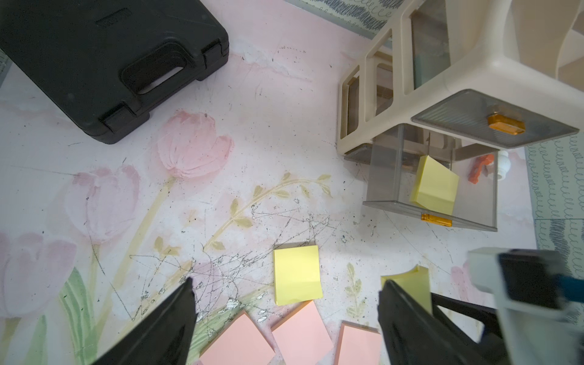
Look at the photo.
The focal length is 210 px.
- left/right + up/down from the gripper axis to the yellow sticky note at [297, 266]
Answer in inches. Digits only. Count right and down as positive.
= (0.6, 7.2)
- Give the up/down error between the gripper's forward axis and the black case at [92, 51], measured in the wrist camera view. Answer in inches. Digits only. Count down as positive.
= -4.1
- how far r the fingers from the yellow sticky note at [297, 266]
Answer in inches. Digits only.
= 10.0
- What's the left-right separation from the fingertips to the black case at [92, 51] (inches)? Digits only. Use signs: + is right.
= -9.5
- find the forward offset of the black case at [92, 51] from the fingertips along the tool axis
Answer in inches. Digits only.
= 9.0
